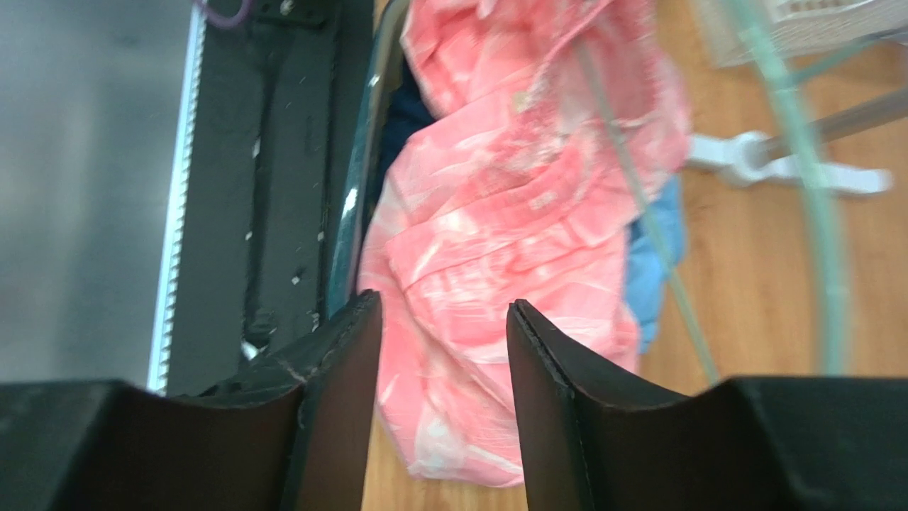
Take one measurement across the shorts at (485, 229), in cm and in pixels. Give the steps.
True span ≈ 19.5 cm
Opposite edges: (376, 209), (626, 256)
Apparent span = √((626 − 376)² + (256 − 209)²) = 254 px
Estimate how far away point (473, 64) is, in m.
0.35
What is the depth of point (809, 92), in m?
0.56
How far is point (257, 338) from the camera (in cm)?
38.5
